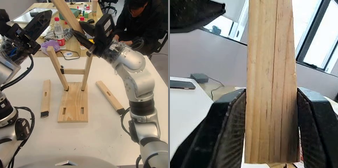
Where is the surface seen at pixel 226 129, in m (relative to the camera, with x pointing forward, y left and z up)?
(0.062, 0.010, -0.016)

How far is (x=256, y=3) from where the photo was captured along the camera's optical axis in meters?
0.104

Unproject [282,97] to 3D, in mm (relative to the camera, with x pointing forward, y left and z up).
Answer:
(95, -16, -8)

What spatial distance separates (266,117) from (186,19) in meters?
0.079

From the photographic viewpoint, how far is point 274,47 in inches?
3.85

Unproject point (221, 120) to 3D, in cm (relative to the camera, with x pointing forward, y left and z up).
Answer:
(6.4, 1.2, -1.3)

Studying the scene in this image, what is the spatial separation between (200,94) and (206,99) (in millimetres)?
49

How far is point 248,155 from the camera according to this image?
0.299ft

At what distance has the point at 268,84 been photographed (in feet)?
0.314

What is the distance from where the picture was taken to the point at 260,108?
0.308 feet

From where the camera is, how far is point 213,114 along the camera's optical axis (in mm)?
68

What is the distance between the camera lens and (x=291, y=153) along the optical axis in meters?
0.092

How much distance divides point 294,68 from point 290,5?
0.123 ft

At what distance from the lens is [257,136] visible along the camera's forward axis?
91 millimetres

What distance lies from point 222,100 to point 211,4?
2.35 inches

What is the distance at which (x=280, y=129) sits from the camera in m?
0.092
